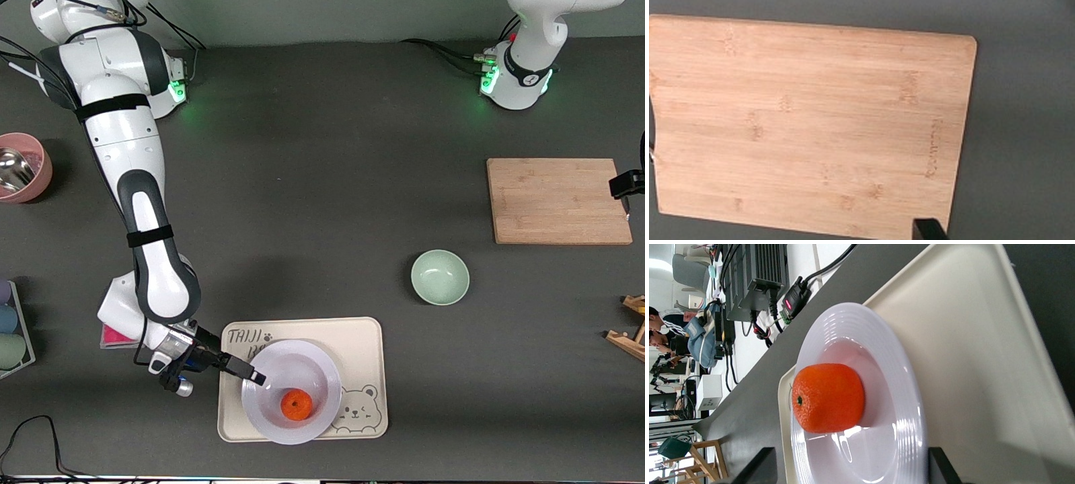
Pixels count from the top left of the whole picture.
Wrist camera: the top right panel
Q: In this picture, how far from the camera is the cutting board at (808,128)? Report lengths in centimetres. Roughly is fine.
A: Approx. 52 centimetres
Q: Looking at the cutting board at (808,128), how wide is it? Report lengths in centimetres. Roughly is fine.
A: Approx. 33 centimetres
